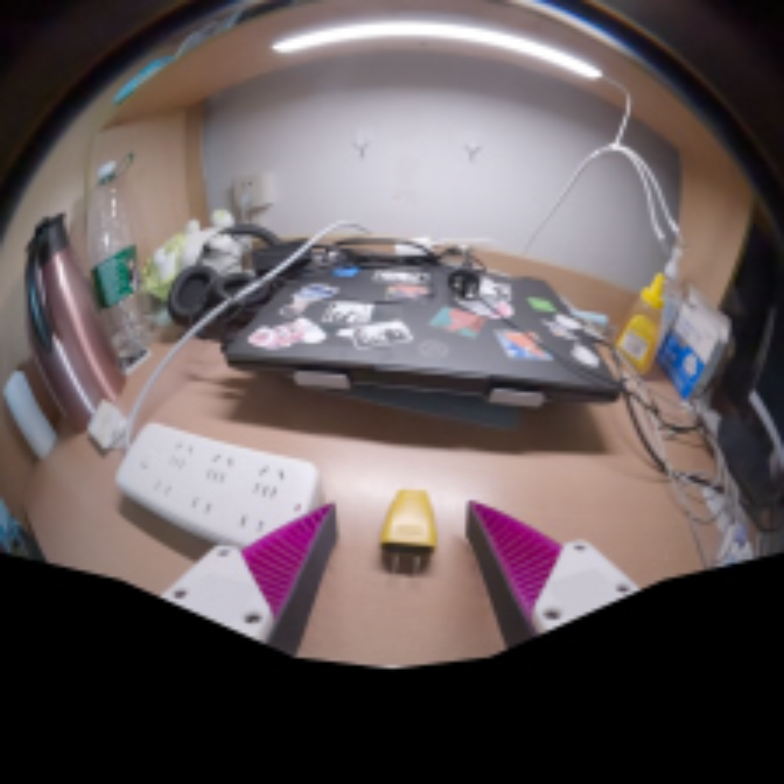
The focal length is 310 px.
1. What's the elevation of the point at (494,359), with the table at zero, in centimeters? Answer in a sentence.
Its height is 6.0 centimetres.
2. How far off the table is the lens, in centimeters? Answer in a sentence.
It's 19.9 centimetres up.
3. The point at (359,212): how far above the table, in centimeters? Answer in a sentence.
Its height is 9.5 centimetres.
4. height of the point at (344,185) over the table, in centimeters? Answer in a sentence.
Its height is 16.0 centimetres.
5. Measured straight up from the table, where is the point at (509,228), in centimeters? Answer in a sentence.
It's 9.7 centimetres up.
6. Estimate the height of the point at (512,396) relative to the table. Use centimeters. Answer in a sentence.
It's 4.6 centimetres up.
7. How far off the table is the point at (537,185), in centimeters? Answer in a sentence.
Its height is 20.8 centimetres.
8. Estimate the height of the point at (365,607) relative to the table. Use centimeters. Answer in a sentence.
Its height is 0.0 centimetres.
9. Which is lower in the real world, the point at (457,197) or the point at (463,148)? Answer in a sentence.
It's the point at (457,197).
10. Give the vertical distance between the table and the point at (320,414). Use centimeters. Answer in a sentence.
Its height is 0.0 centimetres.
